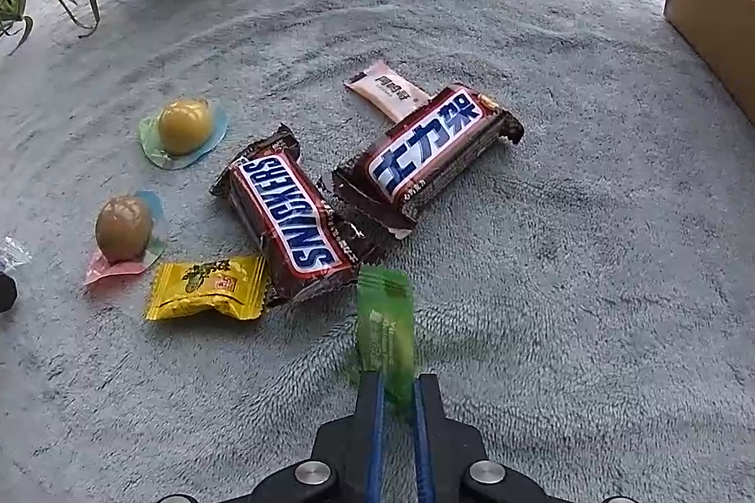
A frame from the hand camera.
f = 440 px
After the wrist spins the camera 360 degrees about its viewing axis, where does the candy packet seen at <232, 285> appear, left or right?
left

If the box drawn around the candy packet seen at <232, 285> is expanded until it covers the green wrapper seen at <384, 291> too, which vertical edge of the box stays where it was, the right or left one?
left

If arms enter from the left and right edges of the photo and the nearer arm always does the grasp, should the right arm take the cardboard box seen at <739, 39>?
yes

